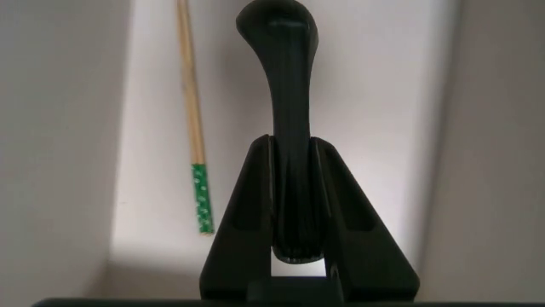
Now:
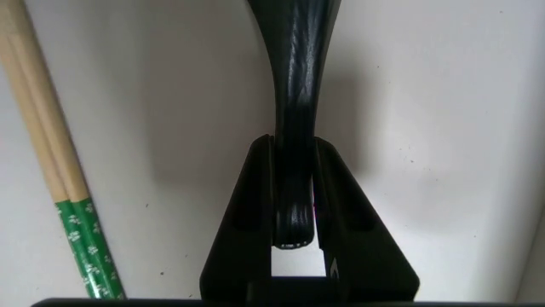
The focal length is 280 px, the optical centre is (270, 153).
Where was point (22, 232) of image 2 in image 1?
[168, 180]
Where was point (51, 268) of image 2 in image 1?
[177, 200]
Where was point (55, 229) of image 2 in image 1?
[183, 180]
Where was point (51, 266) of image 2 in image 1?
[177, 199]
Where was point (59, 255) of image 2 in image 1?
[182, 194]
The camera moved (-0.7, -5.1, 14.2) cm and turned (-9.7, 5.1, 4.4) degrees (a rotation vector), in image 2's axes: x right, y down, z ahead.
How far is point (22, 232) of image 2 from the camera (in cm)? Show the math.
In image 1: (168, 180)
Lens distortion: small
Without the rotation = (168, 180) rotated by (9.7, -5.1, -4.4) degrees = (140, 142)
Parallax in x = 140 - 22 = 118 px
Pixels from centre = 140 - 270 = -130 px
Depth = (focal length × move right - pixels from centre × move ahead) / parallax = (280 × (-0.7) - (-130) × 14.2) / 118 = (-196 - (-1846)) / 118 = 1650 / 118 = 14.0 cm
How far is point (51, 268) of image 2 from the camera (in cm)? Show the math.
In image 1: (177, 200)
Lens distortion: small
Without the rotation = (177, 200) rotated by (9.7, -5.1, -4.4) degrees = (152, 161)
Parallax in y = 161 - 268 = -107 px
Pixels from centre = 161 - 153 = 8 px
Depth = (focal length × move down - pixels from centre × move ahead) / parallax = (280 × (-5.1) - 8 × 14.2) / (-107) = (-1428 - 113.6) / (-107) = -1541.6 / (-107) = 14.4 cm
